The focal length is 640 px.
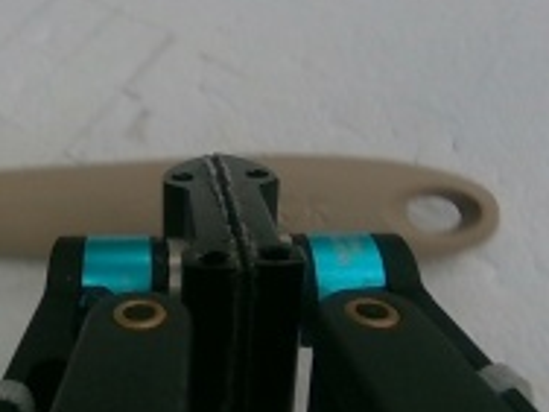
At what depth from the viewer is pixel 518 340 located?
5.22 inches

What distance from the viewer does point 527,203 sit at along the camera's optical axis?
15.0 cm

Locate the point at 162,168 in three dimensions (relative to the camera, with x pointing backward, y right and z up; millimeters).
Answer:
(-122, -22, 7)

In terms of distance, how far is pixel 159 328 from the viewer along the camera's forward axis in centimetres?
6.6

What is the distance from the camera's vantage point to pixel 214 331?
0.249 feet

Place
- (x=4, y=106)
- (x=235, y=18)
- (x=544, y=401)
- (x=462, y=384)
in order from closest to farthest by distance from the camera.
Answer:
(x=462, y=384) → (x=544, y=401) → (x=4, y=106) → (x=235, y=18)

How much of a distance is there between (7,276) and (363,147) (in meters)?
0.085

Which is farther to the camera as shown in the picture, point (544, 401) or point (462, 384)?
point (544, 401)

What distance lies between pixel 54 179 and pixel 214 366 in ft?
0.216

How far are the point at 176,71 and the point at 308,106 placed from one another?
0.114 ft

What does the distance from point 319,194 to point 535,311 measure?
48mm

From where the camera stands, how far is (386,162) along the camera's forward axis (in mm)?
138

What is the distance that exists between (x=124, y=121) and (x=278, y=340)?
0.091m

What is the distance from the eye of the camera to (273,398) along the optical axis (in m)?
0.080

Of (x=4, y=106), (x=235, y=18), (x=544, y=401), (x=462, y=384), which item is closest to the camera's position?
(x=462, y=384)

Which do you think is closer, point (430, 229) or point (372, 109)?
point (430, 229)

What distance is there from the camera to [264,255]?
0.078 meters

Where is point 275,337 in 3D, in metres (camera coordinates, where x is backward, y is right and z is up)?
(-0.078, 0.000, -0.016)

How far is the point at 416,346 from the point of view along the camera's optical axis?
0.067m

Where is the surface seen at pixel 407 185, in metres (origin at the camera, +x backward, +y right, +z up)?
(-0.135, 0.026, 0.004)

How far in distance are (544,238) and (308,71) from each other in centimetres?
6.6

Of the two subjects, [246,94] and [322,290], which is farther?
[246,94]

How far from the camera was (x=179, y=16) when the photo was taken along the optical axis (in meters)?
0.174
